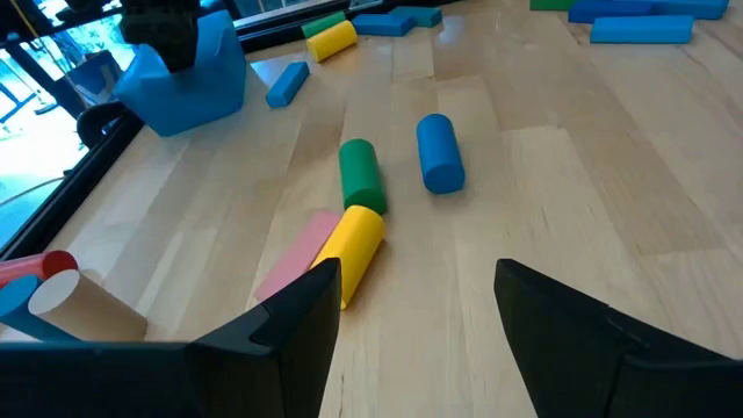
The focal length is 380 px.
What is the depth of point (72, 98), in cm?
230.7
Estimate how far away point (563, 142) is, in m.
0.280
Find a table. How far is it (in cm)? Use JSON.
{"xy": [582, 174], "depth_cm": 25.6}
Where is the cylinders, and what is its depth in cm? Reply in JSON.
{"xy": [361, 174], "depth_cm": 26.8}
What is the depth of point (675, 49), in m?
0.322
